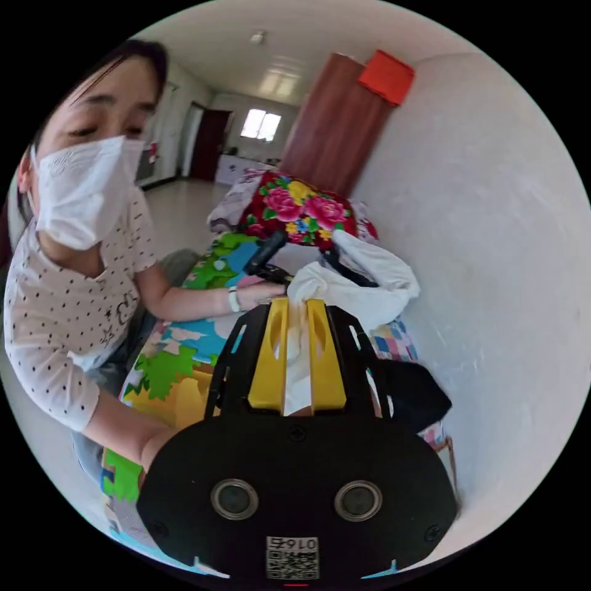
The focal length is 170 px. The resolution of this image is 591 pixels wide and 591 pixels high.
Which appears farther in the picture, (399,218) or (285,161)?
(285,161)

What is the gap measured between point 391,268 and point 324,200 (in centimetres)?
64.2

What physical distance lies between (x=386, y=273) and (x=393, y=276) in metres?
0.029

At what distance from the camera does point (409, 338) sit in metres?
0.759

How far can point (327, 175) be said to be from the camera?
4.189ft

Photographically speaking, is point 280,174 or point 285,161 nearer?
point 280,174

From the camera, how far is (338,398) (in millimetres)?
60

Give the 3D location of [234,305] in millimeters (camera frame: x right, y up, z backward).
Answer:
(-155, -13, -410)

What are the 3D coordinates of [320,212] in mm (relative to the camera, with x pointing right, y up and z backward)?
(131, 508, -943)

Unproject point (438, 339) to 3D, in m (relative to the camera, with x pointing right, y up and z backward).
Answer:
(0.622, -0.176, -0.616)

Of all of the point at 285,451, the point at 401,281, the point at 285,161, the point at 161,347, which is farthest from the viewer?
the point at 285,161

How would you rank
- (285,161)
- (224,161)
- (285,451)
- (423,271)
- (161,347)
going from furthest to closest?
1. (224,161)
2. (285,161)
3. (423,271)
4. (161,347)
5. (285,451)

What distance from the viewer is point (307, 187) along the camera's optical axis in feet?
3.346

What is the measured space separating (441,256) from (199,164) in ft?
16.462

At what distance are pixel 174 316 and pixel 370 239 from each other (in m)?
1.039

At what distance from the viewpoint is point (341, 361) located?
0.073 meters

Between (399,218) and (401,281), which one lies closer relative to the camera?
(401,281)

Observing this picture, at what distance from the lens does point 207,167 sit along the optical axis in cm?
319.5

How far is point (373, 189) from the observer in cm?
112.9

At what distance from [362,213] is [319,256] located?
0.543m

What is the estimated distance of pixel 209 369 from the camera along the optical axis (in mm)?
349

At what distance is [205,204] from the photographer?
2375 millimetres

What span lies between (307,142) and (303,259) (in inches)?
44.77
